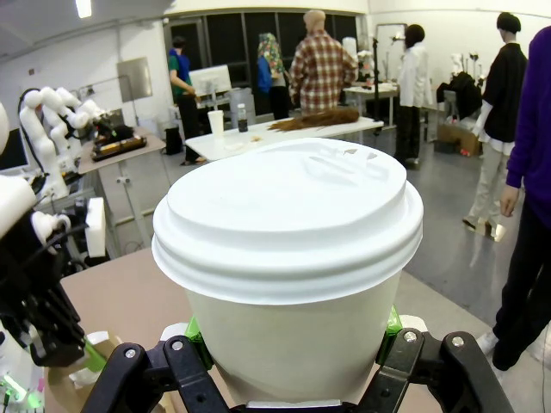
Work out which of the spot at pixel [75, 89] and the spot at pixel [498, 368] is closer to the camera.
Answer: the spot at pixel [498, 368]
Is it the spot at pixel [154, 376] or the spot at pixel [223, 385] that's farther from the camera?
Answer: the spot at pixel [223, 385]
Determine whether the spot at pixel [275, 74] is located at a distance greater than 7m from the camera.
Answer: no
